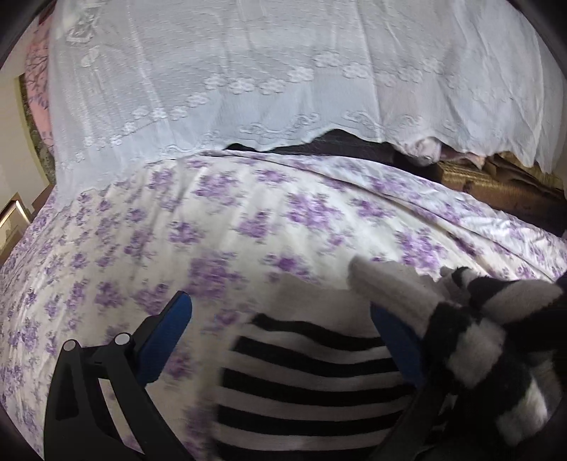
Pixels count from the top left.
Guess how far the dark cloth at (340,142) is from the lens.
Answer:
Approximately 43.6 cm
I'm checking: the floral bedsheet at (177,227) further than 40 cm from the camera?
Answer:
No
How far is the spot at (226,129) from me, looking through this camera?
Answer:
Approximately 44.4 cm
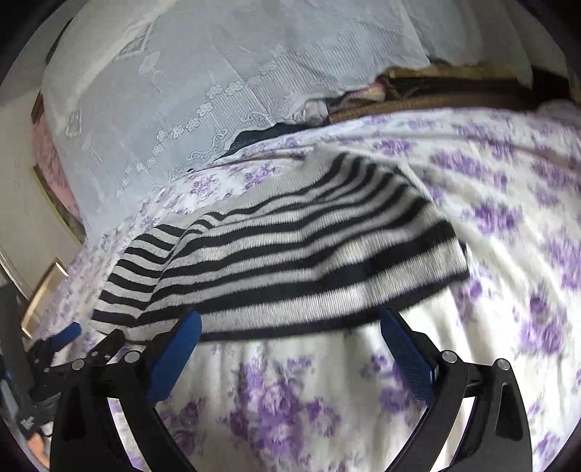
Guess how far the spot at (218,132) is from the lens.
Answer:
Approximately 58.1 cm
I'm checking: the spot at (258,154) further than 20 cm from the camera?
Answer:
Yes
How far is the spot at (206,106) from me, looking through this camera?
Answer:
Approximately 52.5 cm
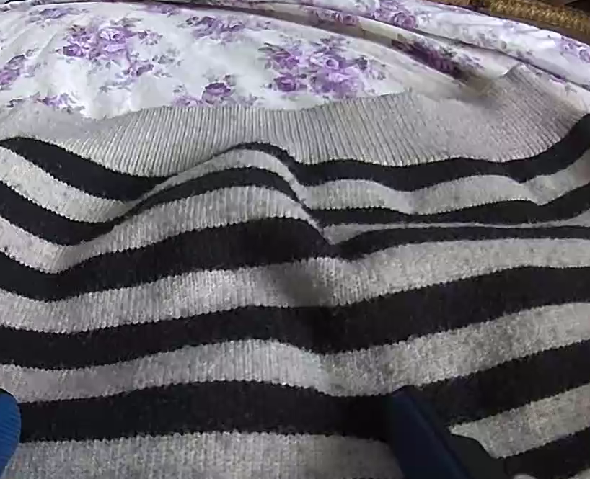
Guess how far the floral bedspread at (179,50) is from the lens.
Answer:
Approximately 28.3 cm
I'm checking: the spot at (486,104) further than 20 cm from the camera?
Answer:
Yes
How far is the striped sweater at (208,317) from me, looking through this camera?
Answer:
Approximately 11.8 cm
